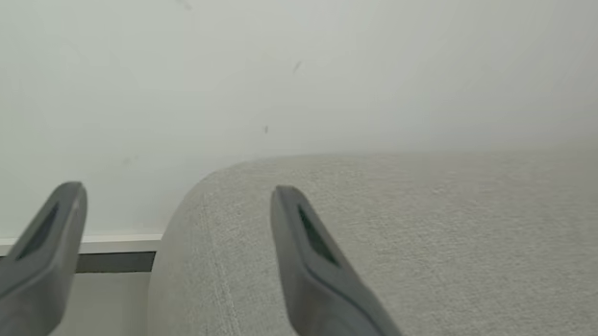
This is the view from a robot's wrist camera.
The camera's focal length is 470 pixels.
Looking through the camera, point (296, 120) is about 68 cm away.
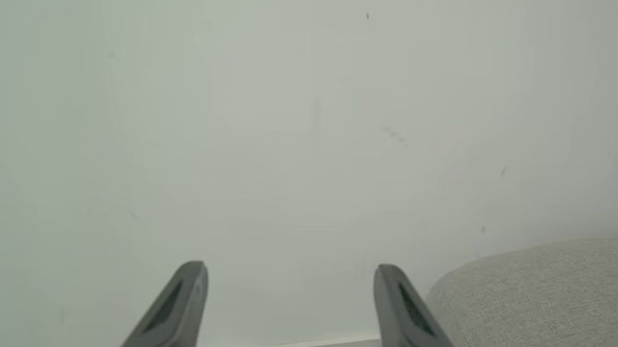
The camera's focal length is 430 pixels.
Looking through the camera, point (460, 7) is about 60 cm away.
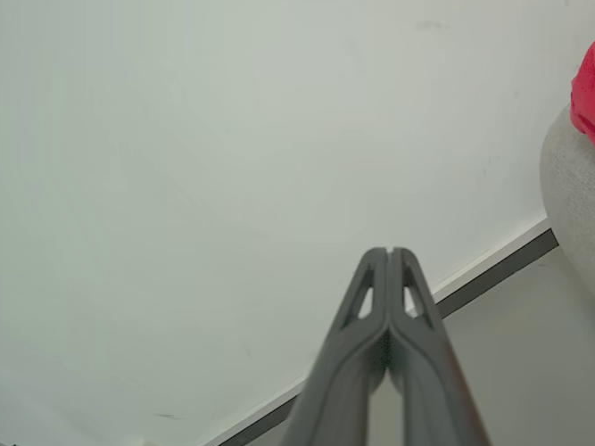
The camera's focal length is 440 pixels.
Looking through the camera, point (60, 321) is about 90 cm away.
